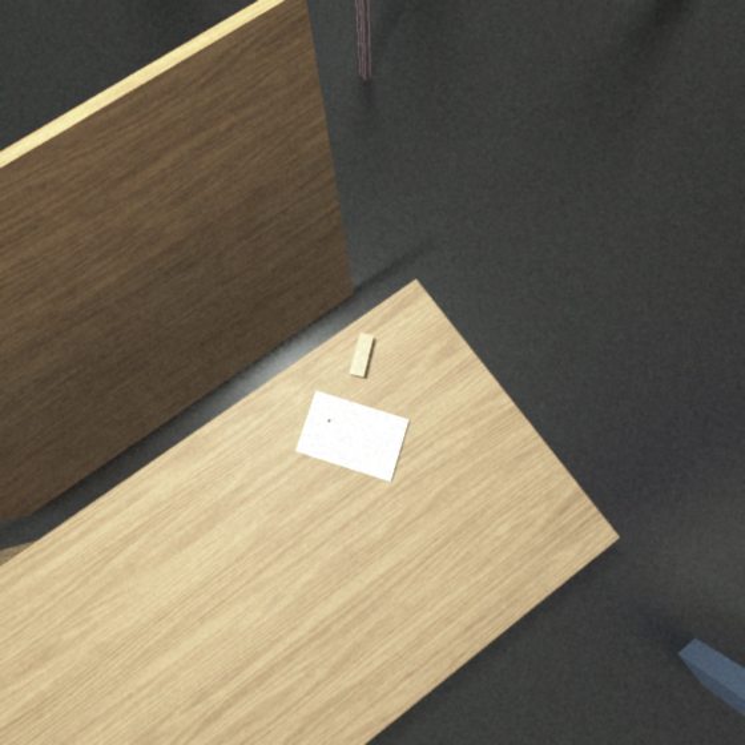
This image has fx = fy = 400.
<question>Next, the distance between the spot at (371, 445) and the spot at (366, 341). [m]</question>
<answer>0.204</answer>
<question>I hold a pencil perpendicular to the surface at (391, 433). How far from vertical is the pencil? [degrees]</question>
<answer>0</answer>
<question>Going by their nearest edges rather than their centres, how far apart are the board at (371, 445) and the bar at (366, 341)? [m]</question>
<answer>0.052</answer>
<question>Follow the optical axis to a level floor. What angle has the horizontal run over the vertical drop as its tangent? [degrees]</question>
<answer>10</answer>
